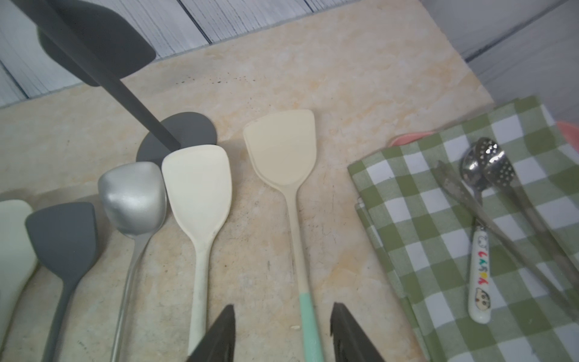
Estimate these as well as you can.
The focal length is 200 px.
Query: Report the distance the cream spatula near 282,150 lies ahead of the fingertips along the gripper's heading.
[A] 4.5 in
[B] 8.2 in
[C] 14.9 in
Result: B
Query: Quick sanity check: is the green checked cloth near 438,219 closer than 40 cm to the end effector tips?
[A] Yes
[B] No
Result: A
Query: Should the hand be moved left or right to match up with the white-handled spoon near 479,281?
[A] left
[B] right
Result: B
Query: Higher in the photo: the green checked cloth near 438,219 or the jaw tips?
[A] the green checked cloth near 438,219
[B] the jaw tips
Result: A
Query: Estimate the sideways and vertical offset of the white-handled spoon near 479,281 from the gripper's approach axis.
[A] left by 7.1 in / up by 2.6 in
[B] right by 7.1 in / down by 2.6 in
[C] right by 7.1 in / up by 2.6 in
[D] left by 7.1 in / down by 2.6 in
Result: B
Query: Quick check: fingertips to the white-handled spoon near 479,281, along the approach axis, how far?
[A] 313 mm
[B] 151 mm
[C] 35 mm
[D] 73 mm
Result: D
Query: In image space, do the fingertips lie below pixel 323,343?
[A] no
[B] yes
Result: A
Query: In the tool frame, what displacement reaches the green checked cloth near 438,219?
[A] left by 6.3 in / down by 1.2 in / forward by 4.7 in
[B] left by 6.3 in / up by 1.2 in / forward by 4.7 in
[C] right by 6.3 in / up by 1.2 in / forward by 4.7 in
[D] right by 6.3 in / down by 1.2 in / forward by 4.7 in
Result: D
